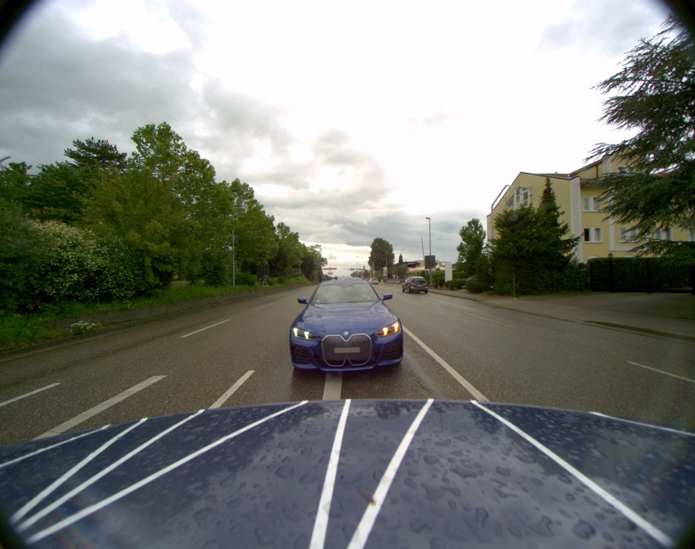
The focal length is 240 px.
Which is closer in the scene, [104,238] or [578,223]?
[104,238]

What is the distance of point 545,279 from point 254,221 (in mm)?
23594

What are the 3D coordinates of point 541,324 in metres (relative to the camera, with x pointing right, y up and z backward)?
(6.39, -1.58, -8.11)

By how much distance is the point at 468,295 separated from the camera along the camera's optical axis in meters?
19.5

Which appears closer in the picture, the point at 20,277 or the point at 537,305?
the point at 20,277

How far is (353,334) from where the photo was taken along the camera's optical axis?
11.8 feet

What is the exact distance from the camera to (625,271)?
50.8ft

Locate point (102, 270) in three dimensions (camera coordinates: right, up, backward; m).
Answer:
(-9.25, 0.24, -9.16)

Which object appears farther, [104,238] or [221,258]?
[221,258]

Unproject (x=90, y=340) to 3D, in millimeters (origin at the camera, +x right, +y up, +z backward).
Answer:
(-8284, -2020, -7828)

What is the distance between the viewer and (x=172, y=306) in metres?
12.3

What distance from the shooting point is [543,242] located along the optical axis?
14.9 metres

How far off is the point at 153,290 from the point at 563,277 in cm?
2356

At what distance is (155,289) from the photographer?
12.2 meters

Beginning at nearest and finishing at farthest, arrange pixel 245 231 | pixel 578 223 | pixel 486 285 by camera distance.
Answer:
pixel 486 285, pixel 245 231, pixel 578 223

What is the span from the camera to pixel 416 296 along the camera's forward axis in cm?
1935

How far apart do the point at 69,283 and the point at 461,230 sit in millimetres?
48296

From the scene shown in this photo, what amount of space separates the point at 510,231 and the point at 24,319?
74.0ft

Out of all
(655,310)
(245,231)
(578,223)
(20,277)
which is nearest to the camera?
(20,277)

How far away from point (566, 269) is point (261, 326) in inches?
729

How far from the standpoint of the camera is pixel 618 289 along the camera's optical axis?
15433mm

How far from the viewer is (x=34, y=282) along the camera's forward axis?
7251 mm

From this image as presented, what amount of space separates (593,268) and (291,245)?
40500mm
